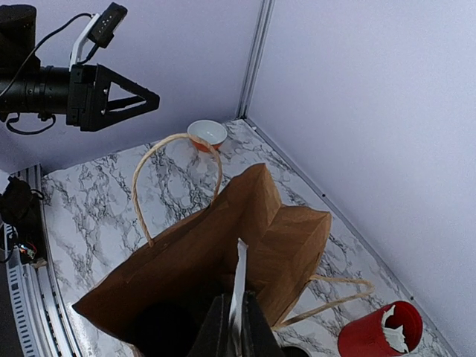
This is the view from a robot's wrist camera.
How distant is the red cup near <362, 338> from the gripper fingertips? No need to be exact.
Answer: 17 inches
